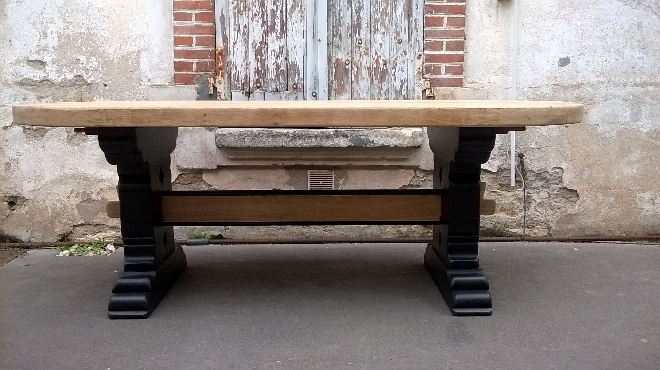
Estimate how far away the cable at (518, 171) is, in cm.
311.0
